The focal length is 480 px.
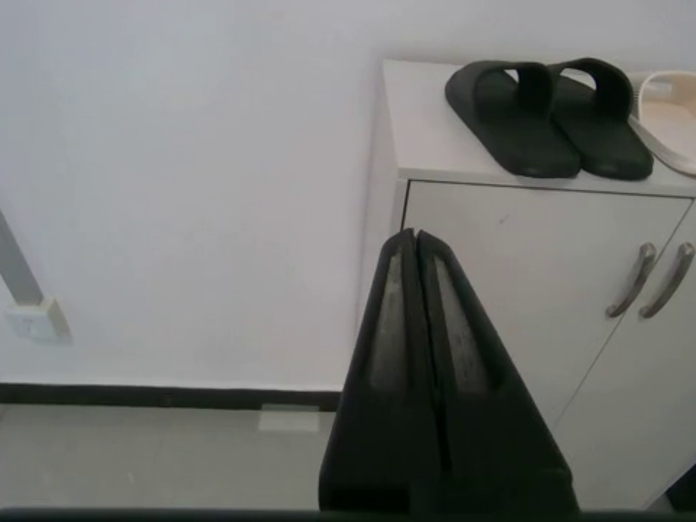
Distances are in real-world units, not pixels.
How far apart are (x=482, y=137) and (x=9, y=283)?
0.508m

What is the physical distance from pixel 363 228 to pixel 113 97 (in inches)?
9.72

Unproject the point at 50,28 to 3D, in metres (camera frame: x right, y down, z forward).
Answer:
(-0.227, -0.178, 0.371)

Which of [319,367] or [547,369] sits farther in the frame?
[319,367]

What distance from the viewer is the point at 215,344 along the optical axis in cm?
59.0

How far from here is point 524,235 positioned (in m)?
0.260

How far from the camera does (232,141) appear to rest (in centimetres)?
42.7

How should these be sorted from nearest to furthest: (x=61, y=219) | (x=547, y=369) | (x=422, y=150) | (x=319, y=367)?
(x=422, y=150)
(x=547, y=369)
(x=61, y=219)
(x=319, y=367)

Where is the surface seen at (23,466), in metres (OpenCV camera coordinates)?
(-0.403, 0.256, 0.601)

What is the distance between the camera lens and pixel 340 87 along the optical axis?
0.398 meters

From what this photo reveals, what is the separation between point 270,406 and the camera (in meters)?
0.665

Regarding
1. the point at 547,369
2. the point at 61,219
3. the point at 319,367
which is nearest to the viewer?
the point at 547,369

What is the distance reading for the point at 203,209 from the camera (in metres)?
0.470

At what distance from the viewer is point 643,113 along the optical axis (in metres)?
0.292

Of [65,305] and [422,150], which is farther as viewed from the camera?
[65,305]

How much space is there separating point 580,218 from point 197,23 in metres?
0.314

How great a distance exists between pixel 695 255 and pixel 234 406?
1.883 ft

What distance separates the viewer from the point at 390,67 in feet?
1.191

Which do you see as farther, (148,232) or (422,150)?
(148,232)

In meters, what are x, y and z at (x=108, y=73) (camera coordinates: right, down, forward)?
(-0.194, -0.152, 0.391)

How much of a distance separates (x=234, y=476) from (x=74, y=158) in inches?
16.44

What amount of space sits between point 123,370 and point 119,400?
0.196 ft

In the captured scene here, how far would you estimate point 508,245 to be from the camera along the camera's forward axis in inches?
10.41
